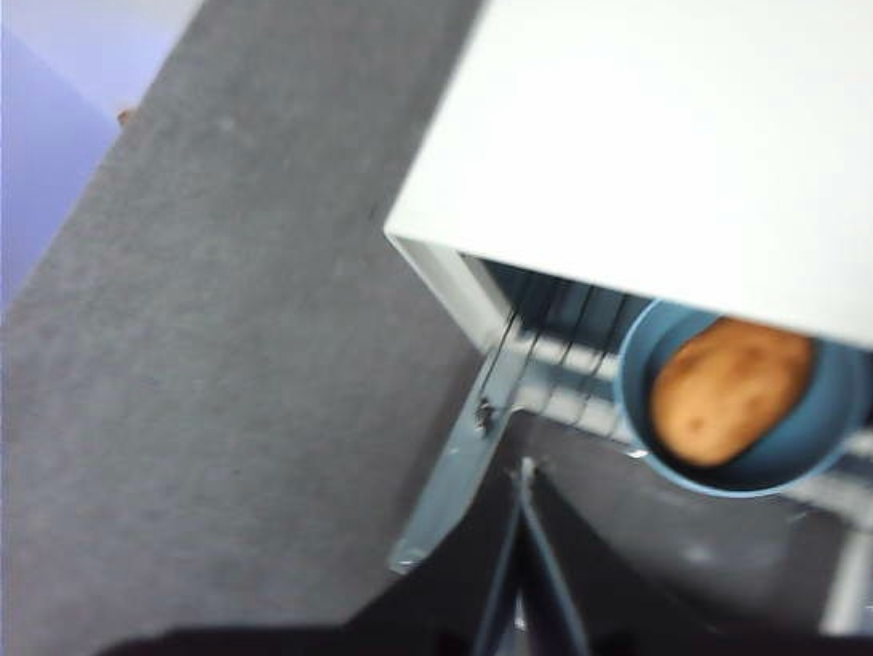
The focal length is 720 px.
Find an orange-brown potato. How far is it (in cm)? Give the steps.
Pixel: (737, 376)
Endpoints: (692, 339), (768, 430)
Apparent size = √((768 - 692)² + (430 - 339)²) = 119 px
Actual size ≈ 5.7 cm
Depth = focal length · actual size / apparent size = 720 · 5.7 / 119 = 34.5 cm
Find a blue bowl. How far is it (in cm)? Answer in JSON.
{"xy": [801, 447], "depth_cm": 35.9}
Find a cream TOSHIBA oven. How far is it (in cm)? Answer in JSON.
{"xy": [779, 148], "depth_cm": 31.1}
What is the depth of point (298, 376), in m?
0.585
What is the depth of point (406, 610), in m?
0.082
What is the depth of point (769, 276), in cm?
29.0
